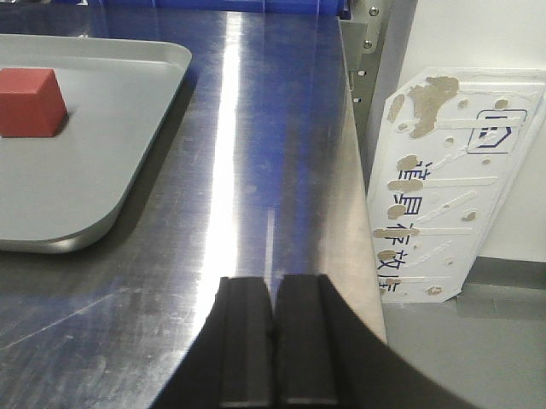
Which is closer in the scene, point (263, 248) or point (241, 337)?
point (241, 337)

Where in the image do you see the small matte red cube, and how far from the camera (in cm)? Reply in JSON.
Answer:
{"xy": [31, 102], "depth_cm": 28.2}

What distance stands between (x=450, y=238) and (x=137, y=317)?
0.967m

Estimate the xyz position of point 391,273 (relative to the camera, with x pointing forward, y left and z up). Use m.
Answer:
(1.107, -0.310, -0.216)

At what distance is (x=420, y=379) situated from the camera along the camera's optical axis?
70mm

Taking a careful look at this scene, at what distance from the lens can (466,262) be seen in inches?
42.91

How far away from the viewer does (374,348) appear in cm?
7.9

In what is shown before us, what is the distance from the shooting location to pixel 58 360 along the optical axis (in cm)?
18.4

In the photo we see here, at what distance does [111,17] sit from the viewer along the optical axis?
0.505 metres

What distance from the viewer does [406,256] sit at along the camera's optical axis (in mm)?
1066

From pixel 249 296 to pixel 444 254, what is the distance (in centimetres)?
106.9

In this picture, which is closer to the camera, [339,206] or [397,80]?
[339,206]

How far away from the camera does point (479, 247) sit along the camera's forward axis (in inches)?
41.70

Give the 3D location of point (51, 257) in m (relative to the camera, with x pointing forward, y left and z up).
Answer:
(0.227, 0.117, -0.036)

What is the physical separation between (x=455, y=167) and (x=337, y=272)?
76.6 cm

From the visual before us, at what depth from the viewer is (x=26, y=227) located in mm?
235

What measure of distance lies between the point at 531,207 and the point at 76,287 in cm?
106.7

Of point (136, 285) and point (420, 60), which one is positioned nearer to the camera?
point (136, 285)
